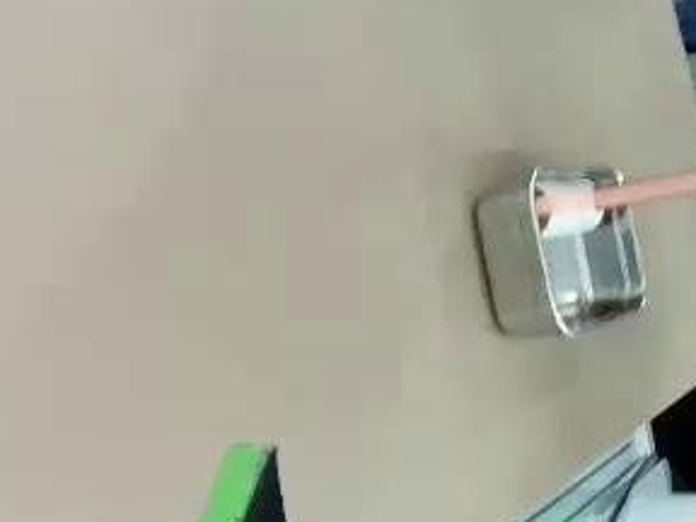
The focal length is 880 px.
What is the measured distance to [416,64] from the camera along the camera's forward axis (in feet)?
2.02

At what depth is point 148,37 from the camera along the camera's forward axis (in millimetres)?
432

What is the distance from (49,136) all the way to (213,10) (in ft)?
0.45

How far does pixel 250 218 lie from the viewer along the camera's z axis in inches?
18.43

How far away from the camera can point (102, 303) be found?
38.8 centimetres

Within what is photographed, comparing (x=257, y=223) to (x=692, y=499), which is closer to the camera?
(x=257, y=223)

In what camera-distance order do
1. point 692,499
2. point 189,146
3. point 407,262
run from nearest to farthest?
point 189,146 < point 407,262 < point 692,499

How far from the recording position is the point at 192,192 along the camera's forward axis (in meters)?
0.44

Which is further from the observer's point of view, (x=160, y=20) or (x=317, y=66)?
(x=317, y=66)

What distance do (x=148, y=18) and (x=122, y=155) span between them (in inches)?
3.06

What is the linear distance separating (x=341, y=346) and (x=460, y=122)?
22.6 centimetres

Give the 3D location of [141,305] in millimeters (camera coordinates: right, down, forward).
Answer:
(-97, 21, 403)

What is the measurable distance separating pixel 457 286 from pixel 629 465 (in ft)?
2.09

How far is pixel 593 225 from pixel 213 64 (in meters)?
0.38

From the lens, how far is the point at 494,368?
621 mm

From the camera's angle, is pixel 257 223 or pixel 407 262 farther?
pixel 407 262

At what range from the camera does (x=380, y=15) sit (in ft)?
1.94

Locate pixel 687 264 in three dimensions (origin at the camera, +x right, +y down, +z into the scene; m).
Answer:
(0.404, 0.006, 0.995)

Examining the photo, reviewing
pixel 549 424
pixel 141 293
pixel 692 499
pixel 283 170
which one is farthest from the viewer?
pixel 692 499

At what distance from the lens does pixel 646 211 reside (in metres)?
0.91

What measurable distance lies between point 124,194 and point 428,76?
0.29m

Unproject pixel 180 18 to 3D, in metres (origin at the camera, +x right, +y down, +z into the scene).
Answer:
(-0.092, -0.127, 0.451)

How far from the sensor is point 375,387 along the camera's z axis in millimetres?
520
